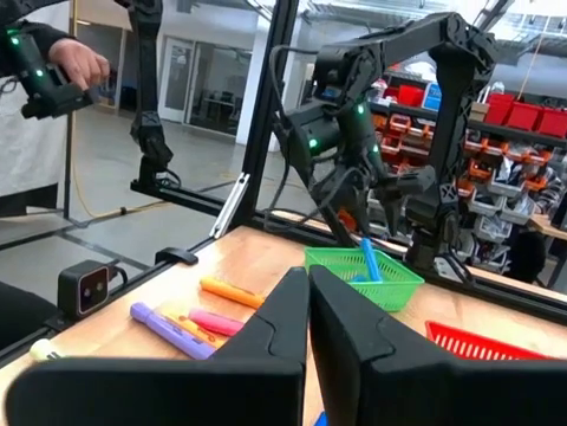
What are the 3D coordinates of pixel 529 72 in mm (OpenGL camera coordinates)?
(2293, 1305, -3658)

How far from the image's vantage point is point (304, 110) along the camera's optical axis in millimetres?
490

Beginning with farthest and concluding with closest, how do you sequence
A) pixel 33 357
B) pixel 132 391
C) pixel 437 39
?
pixel 437 39 → pixel 33 357 → pixel 132 391

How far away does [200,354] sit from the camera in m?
0.367

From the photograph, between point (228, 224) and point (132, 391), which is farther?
point (228, 224)

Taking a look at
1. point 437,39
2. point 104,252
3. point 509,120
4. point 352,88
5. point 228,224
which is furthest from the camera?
point 104,252

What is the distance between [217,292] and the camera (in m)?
0.502

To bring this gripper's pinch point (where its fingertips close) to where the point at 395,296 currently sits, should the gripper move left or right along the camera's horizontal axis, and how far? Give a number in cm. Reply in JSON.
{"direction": "right", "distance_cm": 15.2}

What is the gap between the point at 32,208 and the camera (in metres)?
2.280

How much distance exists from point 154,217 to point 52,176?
74.7cm

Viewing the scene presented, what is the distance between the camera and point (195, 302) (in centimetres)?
47.6

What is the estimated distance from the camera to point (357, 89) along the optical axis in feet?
1.590

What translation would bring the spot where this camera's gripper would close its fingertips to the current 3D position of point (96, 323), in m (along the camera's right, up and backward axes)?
(-0.202, -0.097, -0.283)

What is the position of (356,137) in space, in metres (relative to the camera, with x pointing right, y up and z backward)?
(0.096, 0.100, -0.516)

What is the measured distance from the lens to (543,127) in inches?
72.38

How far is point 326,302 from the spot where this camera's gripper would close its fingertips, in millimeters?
29

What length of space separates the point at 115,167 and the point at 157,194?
123.15 inches

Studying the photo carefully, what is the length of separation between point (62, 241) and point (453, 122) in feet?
7.141

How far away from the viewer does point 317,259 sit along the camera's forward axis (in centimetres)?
59.2

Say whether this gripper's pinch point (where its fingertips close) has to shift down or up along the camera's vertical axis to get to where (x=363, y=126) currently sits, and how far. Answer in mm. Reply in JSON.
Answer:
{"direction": "up", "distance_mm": 133}

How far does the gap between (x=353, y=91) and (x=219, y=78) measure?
169.79 inches

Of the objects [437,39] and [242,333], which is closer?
[242,333]

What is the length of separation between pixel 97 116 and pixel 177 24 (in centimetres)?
148.7

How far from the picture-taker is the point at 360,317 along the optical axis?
73 mm

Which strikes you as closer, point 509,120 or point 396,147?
point 509,120

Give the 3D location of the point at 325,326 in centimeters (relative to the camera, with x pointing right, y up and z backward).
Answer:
(0.9, -2.4, -8.1)

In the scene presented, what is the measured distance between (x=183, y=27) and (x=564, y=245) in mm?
4240
